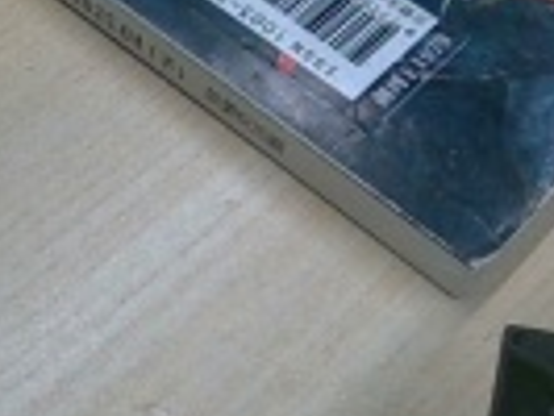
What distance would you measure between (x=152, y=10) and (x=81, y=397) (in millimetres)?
55

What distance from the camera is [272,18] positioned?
0.427ft

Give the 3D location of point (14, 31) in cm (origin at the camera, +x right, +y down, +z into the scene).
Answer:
(-3.8, -2.6, 13.0)

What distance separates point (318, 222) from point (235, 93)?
20 millimetres

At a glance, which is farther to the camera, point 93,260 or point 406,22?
point 406,22

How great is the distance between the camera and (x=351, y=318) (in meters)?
0.117

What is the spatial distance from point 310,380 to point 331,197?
2.6 cm

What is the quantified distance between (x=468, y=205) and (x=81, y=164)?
0.049 meters

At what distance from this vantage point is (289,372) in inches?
4.38

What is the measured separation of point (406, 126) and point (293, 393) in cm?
3.8

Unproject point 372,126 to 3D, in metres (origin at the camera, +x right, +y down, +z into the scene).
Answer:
(0.011, -0.010, 0.124)

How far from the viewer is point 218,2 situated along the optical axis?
0.427 ft

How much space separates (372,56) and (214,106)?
2.2 cm

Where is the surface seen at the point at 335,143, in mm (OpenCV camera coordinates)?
(7, -8, 122)

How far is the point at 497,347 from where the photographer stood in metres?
0.119

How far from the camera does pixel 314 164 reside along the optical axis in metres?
0.123

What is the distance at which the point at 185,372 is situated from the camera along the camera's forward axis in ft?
0.355

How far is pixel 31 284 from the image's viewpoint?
11.0 centimetres

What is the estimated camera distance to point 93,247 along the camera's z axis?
114 millimetres
